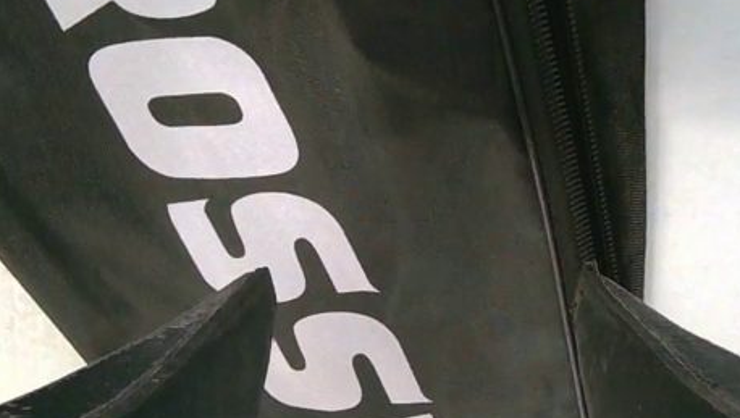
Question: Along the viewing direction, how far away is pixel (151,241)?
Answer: around 21.8 cm

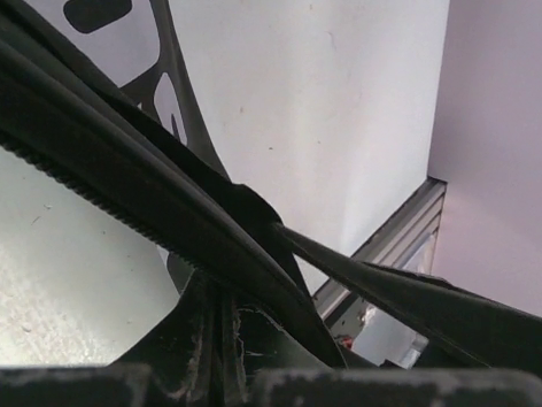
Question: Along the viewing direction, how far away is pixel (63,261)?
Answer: around 23.7 cm

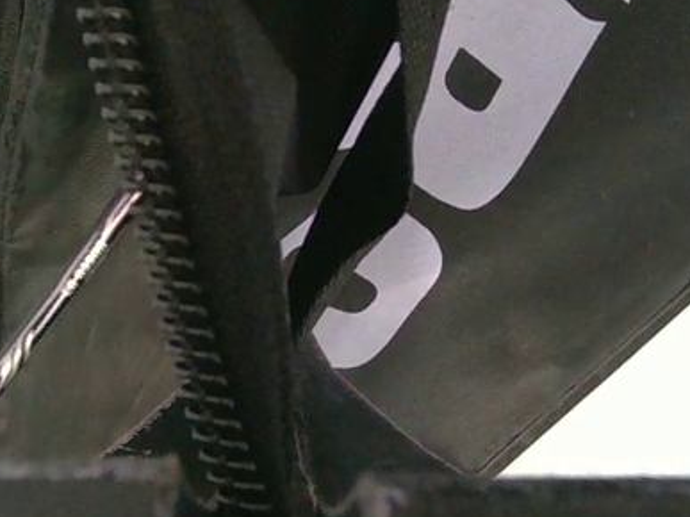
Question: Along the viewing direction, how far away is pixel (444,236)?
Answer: around 20.2 cm

